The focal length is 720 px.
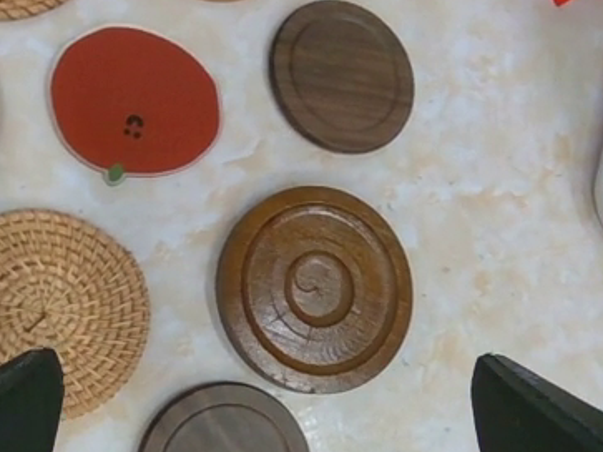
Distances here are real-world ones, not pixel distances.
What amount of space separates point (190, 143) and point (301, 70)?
0.256 ft

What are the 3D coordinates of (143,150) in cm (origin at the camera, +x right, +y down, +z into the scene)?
(-8.0, -3.8, 36.1)

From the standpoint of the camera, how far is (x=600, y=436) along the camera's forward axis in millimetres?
98

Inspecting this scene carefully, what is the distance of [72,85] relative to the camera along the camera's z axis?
0.352m

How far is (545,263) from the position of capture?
45.3cm

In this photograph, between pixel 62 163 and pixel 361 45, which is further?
pixel 361 45

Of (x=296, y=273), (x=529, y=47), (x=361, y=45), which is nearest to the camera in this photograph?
(x=296, y=273)

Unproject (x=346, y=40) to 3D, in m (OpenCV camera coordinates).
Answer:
(0.025, -0.105, 0.419)

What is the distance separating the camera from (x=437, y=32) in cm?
45.5

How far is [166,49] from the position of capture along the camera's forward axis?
377mm

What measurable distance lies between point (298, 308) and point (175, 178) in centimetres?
9.2

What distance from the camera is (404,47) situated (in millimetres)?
435

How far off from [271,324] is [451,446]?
0.424 ft

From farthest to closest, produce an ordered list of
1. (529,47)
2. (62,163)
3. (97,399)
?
1. (529,47)
2. (62,163)
3. (97,399)

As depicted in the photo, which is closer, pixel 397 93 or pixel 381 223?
pixel 381 223

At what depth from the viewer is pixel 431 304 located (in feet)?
1.356

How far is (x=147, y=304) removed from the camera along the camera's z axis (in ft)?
1.121

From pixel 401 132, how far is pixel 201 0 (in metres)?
0.135

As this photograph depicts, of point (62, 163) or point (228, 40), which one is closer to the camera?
point (62, 163)

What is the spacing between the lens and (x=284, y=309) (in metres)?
0.368

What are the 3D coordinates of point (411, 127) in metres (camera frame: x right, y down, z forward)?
(0.064, -0.057, 0.433)

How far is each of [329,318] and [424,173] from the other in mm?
111

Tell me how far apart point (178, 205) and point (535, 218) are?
0.228 m
